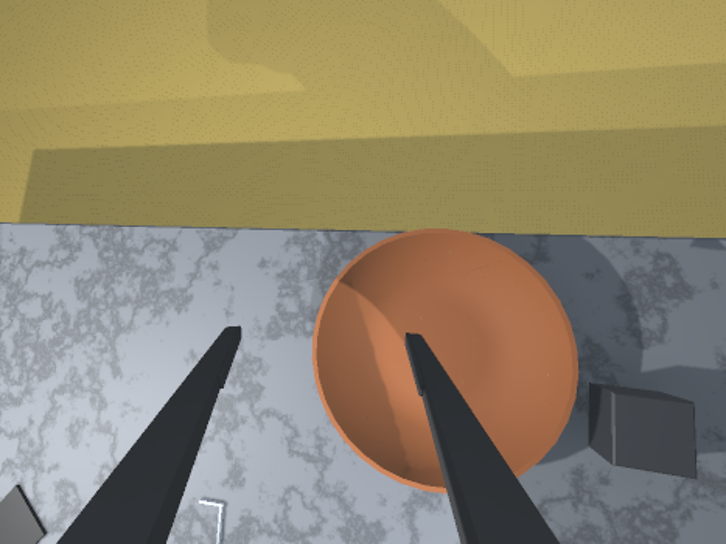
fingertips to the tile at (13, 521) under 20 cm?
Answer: nope
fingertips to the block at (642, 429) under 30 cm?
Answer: yep
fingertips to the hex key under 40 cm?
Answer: yep
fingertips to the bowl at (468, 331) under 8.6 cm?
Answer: nope
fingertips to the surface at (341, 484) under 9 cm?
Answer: nope
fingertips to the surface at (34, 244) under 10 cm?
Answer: nope
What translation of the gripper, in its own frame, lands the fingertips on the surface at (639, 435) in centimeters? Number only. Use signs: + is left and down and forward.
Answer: (-16.8, 7.6, 2.1)
